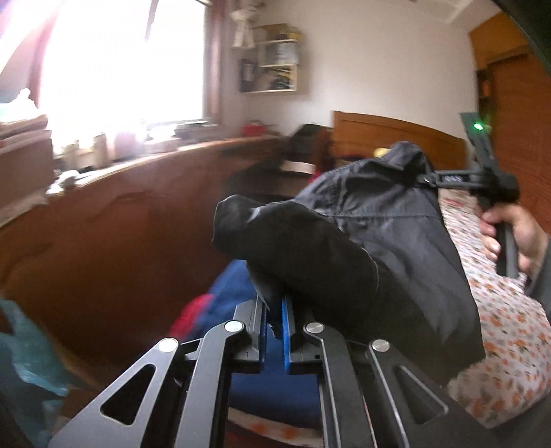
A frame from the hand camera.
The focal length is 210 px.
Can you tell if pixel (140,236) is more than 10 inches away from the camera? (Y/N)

Y.

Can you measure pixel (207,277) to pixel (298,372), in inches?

40.7

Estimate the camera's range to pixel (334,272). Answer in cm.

10.5

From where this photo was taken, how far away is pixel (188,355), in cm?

6.5

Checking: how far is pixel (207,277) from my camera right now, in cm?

102.0

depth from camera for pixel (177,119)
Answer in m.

1.287

